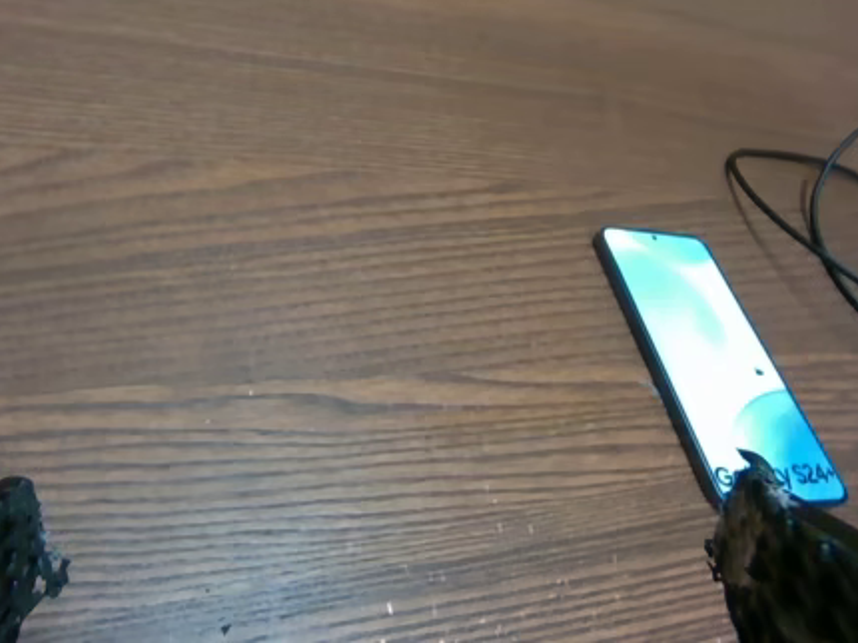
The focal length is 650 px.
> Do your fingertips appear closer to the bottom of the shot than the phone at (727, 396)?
yes
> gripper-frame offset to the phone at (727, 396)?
right: 175 mm; down: 111 mm; forward: 183 mm
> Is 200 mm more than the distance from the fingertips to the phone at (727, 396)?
no
